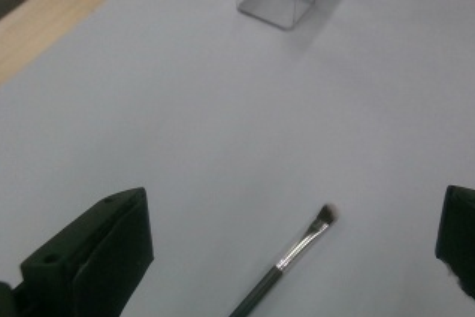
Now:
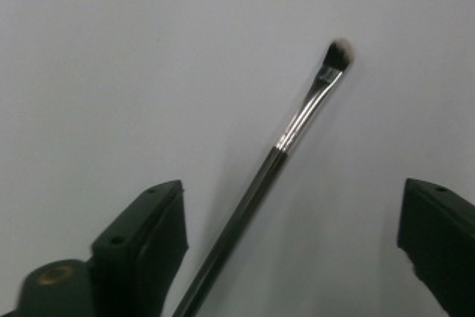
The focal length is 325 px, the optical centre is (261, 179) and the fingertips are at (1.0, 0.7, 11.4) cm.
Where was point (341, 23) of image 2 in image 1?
[331, 193]
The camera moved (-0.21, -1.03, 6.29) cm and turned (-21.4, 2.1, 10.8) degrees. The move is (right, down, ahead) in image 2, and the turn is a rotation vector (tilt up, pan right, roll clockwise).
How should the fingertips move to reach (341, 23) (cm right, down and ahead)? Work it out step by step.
Match in image 1: (331, 193)
Lens distortion: small
With the camera's turn undone = (331, 193) rotated by (21.4, -2.1, -10.8) degrees = (312, 55)
Disparity in y = 55 - 23 = 32 px
Pixels from centre = 55 - 179 = -124 px
Depth = (focal length × move down - pixels from centre × move ahead) / disparity = (325 × (-1.03) - (-124) × 6.29) / 32 = (-334.75 - (-779.96)) / 32 = 445.21 / 32 = 13.9 cm
Right of the camera = (x - centre x) × depth / focal length = (341 - 261) × 13.9 / 325 = 3.4 cm
Down from the camera = (y - centre y) × depth / focal length = (23 - 179) × 13.9 / 325 = -6.7 cm
From the fingertips = (right, down, depth) - fingertips = (3.4, -6.7, 13.9) - (1.0, 0.7, 11.4) = (2.4, -7.4, 2.5) cm
Between the fingers? no
